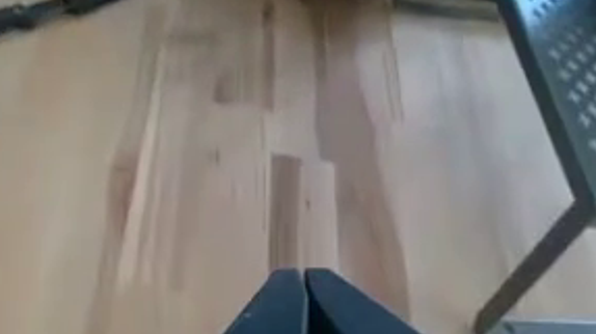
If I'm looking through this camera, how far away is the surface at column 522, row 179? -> 50.4 centimetres
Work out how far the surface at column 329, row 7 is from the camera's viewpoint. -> 58.2 centimetres
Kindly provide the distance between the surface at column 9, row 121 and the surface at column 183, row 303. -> 17.4 centimetres
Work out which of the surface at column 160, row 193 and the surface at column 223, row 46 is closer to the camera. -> the surface at column 160, row 193
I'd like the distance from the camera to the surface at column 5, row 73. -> 45.7 centimetres
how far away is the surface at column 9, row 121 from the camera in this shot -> 43.3 centimetres
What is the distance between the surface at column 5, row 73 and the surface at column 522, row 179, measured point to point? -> 37.8 centimetres
